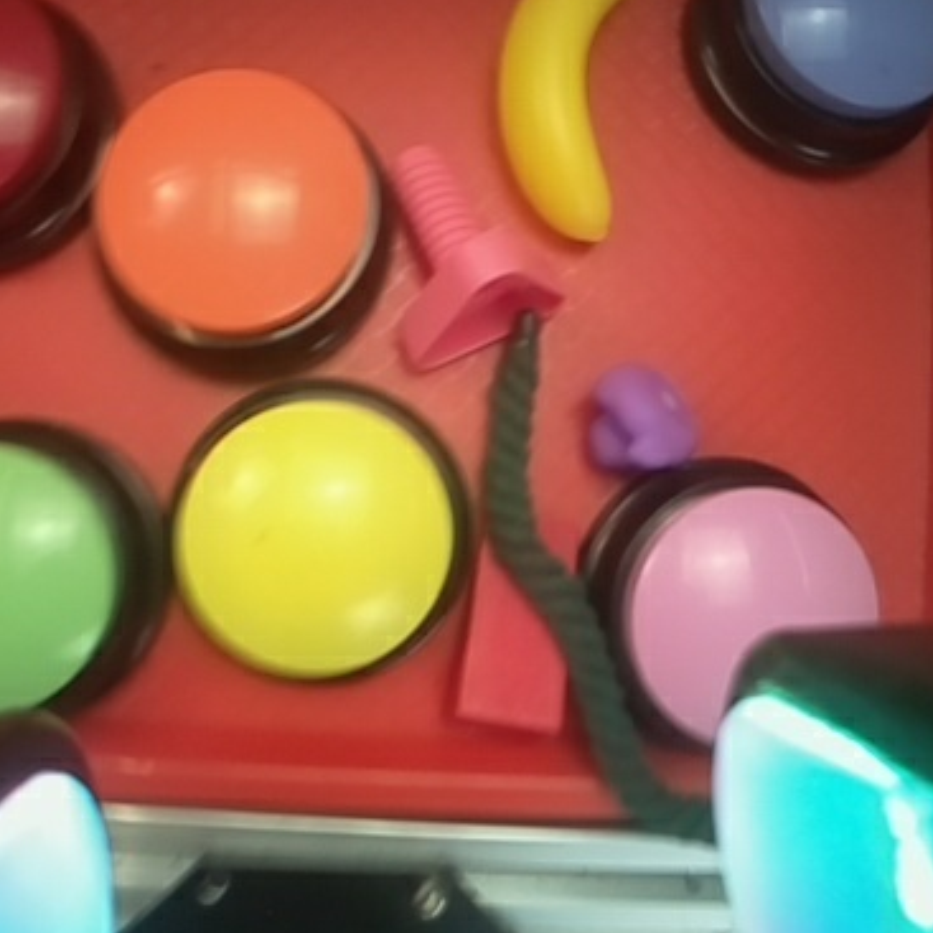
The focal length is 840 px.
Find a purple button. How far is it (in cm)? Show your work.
Position in the image: (748, 565)
Opposite edges: (635, 670), (837, 519)
Span in pixels = √((837 - 635)² + (670 - 519)²) = 252 px
Real span ≈ 6.9 cm
Depth = focal length · real span / span in pixels = 840 · 6.9 / 252 = 23.0 cm
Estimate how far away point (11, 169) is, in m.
0.222
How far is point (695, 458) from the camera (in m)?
0.245
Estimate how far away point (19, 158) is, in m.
0.222
